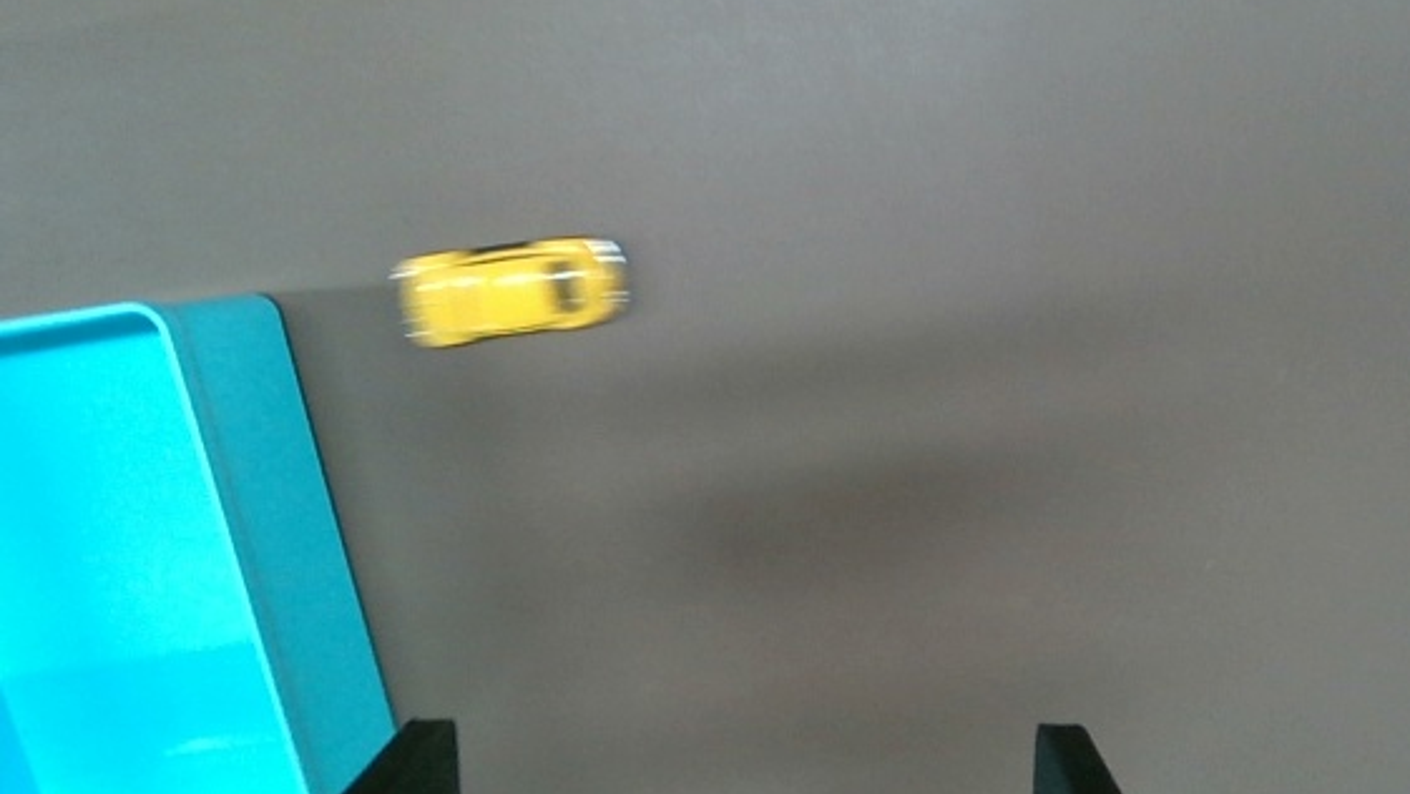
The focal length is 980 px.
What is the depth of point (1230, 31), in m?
0.476
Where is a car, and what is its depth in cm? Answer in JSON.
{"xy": [508, 287], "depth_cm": 48.8}
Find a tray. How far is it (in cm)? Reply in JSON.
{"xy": [305, 516], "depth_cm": 50.4}
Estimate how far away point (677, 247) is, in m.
0.504
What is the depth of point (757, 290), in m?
0.508
